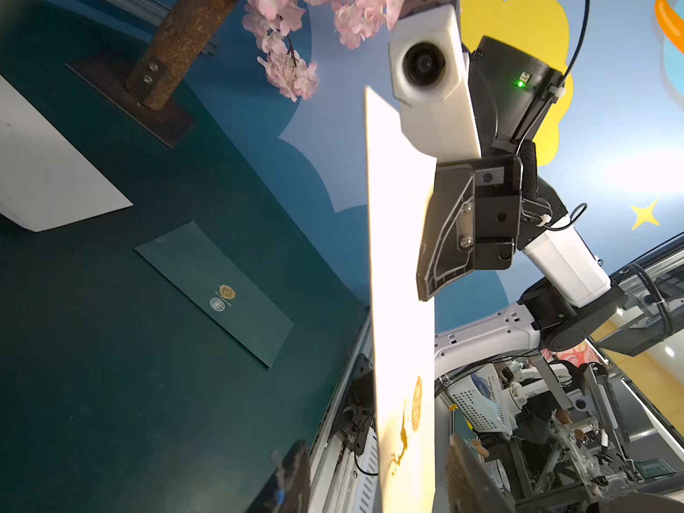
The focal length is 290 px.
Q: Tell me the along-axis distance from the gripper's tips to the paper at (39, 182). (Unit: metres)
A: 0.244 meters.
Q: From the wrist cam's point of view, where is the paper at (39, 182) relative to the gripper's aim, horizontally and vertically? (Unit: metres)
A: 0.350 meters to the left, then 0.040 meters up.
